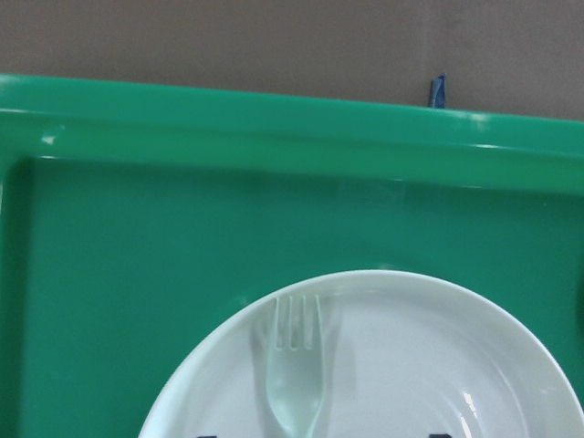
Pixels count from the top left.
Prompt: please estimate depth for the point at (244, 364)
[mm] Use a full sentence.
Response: The range from the camera to the point at (244, 364) is 170 mm.

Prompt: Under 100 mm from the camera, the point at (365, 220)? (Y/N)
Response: N

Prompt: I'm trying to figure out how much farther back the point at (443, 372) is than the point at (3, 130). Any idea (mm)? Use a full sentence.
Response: Relative to the camera, the point at (443, 372) is deeper than the point at (3, 130) by 28 mm.

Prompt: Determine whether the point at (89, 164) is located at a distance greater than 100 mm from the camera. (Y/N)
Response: Y

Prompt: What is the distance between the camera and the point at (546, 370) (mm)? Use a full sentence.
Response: Measured from the camera, the point at (546, 370) is 171 mm away.

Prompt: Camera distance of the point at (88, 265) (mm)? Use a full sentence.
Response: The point at (88, 265) has a depth from the camera of 173 mm.

